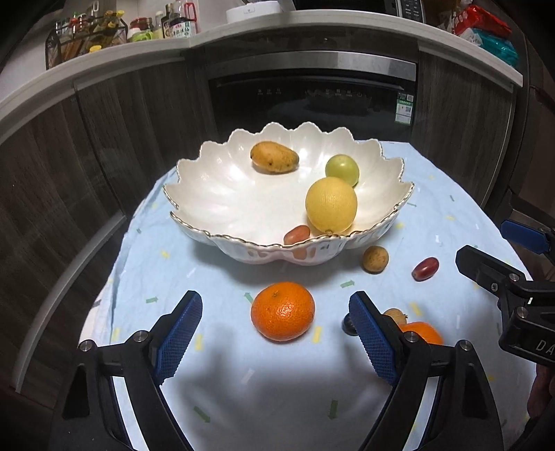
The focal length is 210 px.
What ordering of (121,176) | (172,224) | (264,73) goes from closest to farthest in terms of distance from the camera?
(172,224), (121,176), (264,73)

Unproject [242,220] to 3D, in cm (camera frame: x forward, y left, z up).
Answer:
(25.0, 3.8, 1.9)

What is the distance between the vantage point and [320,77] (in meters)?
0.415

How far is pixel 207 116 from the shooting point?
1.939 feet

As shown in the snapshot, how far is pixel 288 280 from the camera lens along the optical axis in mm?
193

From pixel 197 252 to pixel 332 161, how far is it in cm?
20.1

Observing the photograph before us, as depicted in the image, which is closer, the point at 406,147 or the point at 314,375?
the point at 314,375

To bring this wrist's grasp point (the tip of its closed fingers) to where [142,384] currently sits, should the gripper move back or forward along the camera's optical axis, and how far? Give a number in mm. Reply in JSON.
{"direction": "back", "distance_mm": 87}

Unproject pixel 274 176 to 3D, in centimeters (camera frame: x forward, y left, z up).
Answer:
(31.7, 0.1, 9.1)

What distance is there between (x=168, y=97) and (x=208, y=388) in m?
0.637

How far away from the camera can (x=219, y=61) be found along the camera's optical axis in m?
0.447

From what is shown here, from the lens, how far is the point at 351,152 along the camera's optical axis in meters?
0.291

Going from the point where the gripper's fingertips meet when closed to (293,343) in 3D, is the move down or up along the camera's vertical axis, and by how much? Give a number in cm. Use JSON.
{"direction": "down", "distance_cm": 4.8}

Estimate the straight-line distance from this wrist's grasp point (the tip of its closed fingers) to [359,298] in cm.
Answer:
5.3

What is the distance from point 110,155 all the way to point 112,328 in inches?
15.38

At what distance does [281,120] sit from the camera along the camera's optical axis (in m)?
0.542

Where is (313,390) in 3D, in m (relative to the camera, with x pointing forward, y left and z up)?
(0.120, -0.027, -0.109)

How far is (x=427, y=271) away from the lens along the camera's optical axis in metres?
0.166

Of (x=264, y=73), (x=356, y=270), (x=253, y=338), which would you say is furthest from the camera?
(x=264, y=73)

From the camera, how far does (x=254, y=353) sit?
145mm

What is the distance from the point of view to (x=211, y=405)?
0.113m

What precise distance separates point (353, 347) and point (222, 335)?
10.5cm

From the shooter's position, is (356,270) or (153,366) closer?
(153,366)

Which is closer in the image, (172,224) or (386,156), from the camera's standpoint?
(172,224)

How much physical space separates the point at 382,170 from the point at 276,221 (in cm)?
15.4

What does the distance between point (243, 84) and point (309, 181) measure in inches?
16.56

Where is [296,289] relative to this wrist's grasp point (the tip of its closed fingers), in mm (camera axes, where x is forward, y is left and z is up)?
(18, -16, -3)
